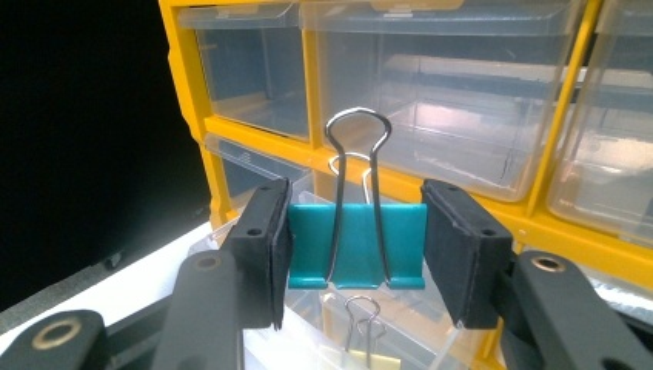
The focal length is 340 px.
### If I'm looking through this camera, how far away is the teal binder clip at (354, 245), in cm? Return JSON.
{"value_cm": 9.4}

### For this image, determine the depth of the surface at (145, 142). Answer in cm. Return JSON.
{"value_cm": 109.6}

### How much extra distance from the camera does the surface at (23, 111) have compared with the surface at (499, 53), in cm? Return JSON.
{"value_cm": 72.7}

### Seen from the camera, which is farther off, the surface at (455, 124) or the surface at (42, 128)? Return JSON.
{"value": "surface at (42, 128)"}

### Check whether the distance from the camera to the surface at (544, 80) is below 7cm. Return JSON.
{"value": false}

